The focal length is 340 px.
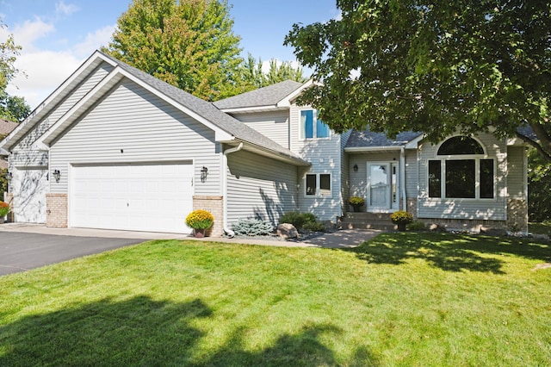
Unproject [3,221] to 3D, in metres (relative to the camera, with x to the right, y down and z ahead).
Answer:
(-11.86, 1.67, 14.82)

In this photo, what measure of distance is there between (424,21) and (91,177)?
11.8 meters

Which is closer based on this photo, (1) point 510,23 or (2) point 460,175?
(1) point 510,23

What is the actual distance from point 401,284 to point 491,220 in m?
9.92

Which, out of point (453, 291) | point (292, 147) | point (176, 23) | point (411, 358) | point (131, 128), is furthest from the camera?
point (176, 23)

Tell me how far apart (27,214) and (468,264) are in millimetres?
16905

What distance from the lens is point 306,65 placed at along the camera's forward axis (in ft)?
29.7

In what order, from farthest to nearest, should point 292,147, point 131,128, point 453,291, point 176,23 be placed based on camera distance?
point 176,23
point 292,147
point 131,128
point 453,291

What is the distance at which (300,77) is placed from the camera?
37094 millimetres

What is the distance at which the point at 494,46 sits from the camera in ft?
22.7

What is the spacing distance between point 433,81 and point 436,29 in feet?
5.26

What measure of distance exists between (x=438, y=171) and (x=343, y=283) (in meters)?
10.4

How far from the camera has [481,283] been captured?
5.96 metres

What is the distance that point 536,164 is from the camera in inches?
733

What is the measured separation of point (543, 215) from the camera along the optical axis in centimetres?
1958

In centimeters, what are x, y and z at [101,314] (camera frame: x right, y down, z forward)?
(-220, 165, 427)

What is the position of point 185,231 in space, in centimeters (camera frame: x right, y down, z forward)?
(-298, 158, 1125)

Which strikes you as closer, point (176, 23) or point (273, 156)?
point (273, 156)

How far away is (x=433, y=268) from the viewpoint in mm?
7008

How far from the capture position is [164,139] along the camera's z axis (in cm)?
1152

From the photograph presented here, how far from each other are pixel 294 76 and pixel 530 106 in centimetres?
3173

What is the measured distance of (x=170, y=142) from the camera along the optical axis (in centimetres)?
1144

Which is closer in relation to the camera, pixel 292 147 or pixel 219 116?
pixel 219 116
